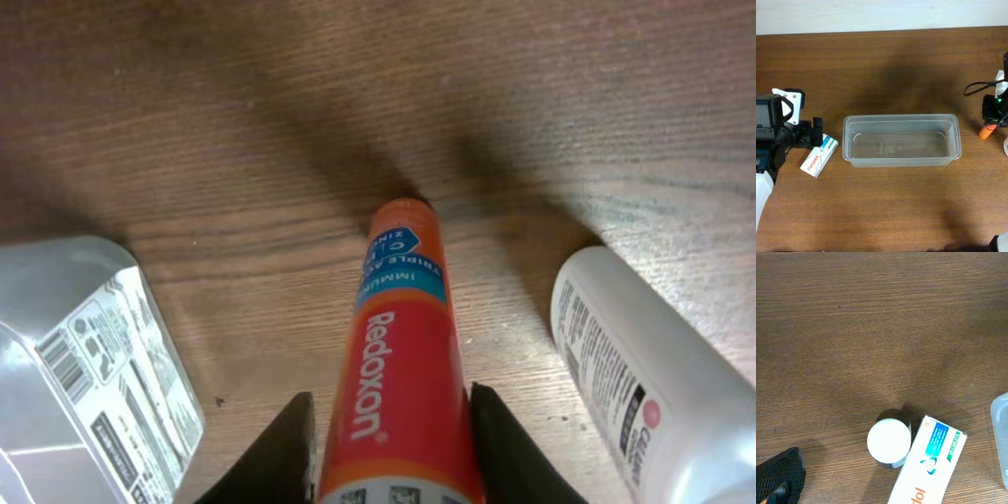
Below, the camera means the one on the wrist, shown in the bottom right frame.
If I wanted my jaws lined up with the small white-capped bottle at 889,440, how far would I slide sideways in millimetres? A rough figure will do. Positive means left.
Answer:
+17
